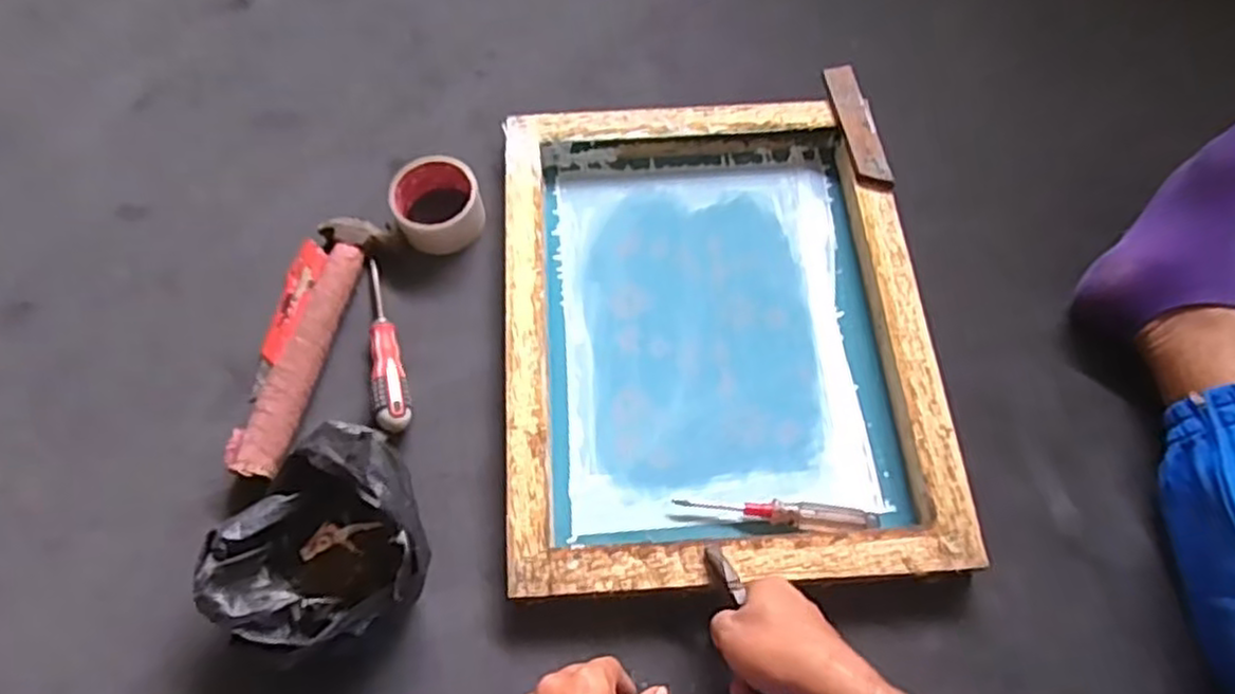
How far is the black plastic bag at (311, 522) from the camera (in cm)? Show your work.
Opposite edges: (198, 558), (431, 558)
Actual size parallel to the image plane ≈ 18.3 cm
Size in the image = 431 − 198 = 233 px
Focal length ≈ 760 px
Distance = focal length × actual size / size in the image = 760 × 18.3 / 233 = 59.7 cm
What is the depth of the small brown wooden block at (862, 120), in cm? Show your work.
Opposite edges: (836, 66), (879, 184)
Actual size parallel to the image plane ≈ 13.0 cm
Size in the image = √((879 − 836)² + (184 − 66)²) = 126 px
Distance = focal length × actual size / size in the image = 760 × 13.0 / 126 = 78.4 cm
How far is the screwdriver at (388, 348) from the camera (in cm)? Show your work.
Opposite edges: (368, 263), (399, 433)
Actual size parallel to the image plane ≈ 16.2 cm
Size in the image = √((399 − 368)² + (433 − 263)²) = 173 px
Distance = focal length × actual size / size in the image = 760 × 16.2 / 173 = 71.2 cm
